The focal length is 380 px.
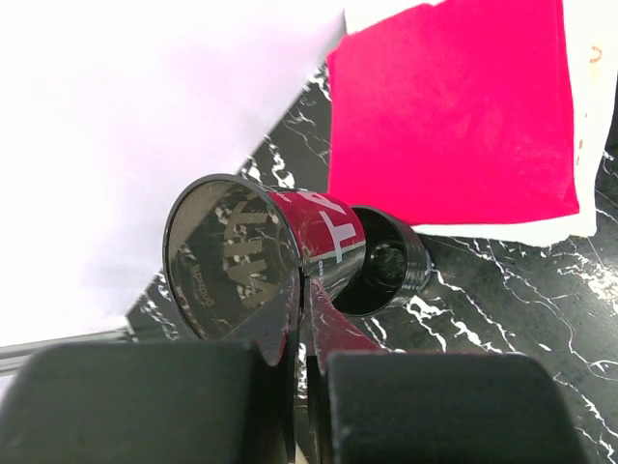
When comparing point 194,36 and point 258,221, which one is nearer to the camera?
point 258,221

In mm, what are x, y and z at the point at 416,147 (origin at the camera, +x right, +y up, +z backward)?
(103, 85, -363)

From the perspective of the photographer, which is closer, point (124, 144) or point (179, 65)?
point (179, 65)

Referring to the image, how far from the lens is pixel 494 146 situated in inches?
13.02

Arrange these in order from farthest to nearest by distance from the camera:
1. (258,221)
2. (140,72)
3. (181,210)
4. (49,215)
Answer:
(49,215) → (140,72) → (258,221) → (181,210)

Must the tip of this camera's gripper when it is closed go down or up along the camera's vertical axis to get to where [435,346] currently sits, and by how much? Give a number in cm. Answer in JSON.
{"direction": "down", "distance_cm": 9.7}

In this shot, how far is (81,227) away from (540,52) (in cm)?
52.0

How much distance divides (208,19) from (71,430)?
1.367 feet

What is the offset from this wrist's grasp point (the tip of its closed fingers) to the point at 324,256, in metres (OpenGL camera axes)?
(0.008, 0.010, -0.019)

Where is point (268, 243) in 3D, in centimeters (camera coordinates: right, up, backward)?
(-2.7, -0.5, -24.2)

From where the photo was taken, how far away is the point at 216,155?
0.507 meters

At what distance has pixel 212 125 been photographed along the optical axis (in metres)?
0.466

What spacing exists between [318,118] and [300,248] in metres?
0.376

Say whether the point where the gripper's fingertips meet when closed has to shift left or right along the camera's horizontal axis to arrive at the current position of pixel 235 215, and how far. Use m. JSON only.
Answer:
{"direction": "left", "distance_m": 0.042}

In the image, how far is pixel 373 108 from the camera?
394 mm

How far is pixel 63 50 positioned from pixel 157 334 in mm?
433

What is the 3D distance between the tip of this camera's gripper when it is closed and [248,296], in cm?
8.1

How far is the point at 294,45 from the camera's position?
0.453m

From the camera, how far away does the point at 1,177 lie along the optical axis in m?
0.358

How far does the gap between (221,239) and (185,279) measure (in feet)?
0.108

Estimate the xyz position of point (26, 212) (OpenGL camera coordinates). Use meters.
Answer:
(-0.304, 0.025, -0.399)

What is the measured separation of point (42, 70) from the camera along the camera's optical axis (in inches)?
12.41

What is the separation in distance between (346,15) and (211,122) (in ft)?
0.677

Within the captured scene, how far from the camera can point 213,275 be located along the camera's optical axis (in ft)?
0.698

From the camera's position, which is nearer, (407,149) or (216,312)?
(216,312)

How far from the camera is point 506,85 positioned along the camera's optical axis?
331 mm

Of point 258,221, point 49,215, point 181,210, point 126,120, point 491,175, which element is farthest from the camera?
point 49,215
